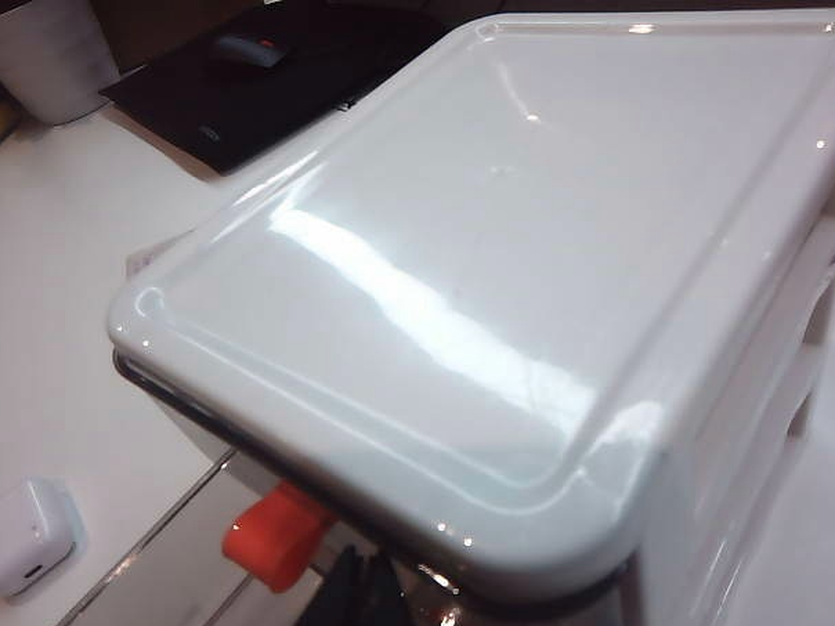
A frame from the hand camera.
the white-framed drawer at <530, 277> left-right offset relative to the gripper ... Right by 0.028 meters.
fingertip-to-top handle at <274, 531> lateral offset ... Left by 0.021 meters.
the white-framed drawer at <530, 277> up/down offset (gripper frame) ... Up by 0.028 meters.
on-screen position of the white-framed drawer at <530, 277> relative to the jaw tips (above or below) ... Above.
